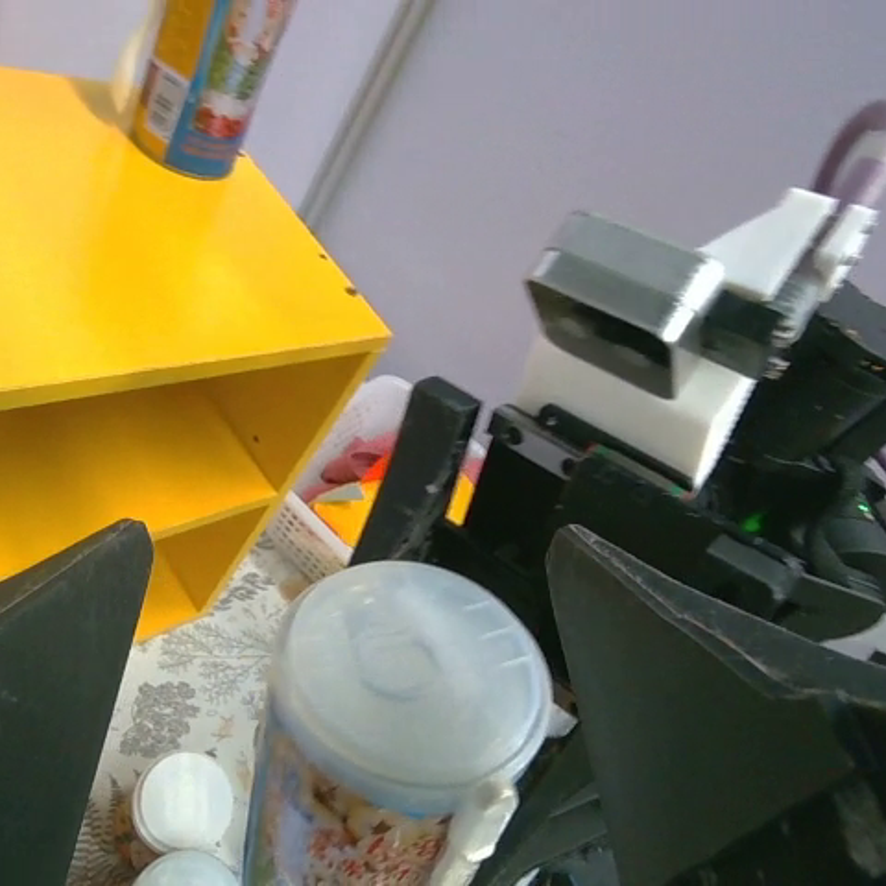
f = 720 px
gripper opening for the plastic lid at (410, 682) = 6.2 cm
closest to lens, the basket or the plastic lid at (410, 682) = the plastic lid
